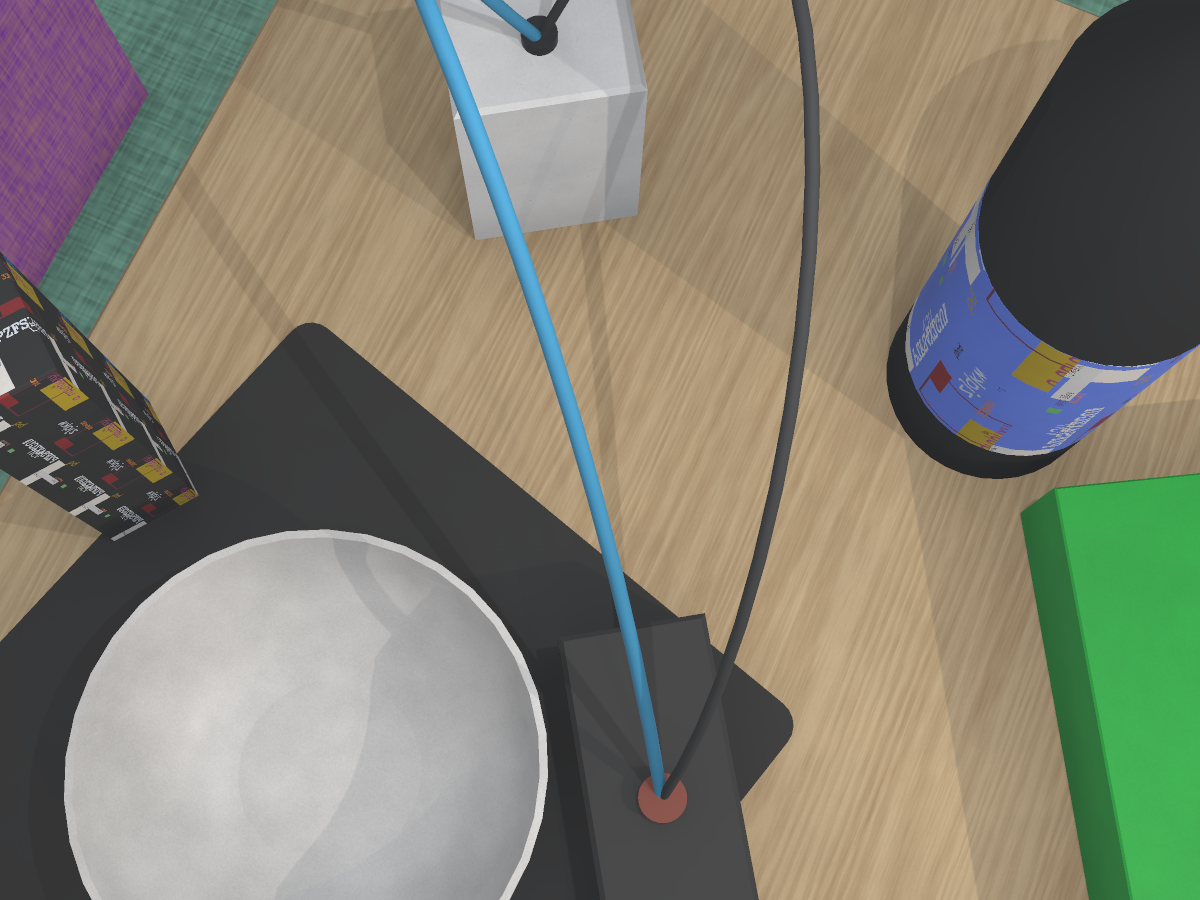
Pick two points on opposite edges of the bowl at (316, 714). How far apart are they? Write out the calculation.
True size ~ 16.9 cm
Endpoints: (75, 714), (541, 714)
Apparent size = 541 - 75 = 466 px
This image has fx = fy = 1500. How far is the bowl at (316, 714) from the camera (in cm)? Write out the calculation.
Distance from the camera = focal length * true size / apparent size = 1500 * 16.9 / 466 = 54.4 cm
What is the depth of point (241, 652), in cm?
59.4
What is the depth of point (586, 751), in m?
0.56
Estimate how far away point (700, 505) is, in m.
0.62
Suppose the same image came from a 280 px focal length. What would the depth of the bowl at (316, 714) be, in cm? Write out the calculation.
Distance from the camera = focal length * true size / apparent size = 280 * 16.9 / 466 = 10.2 cm
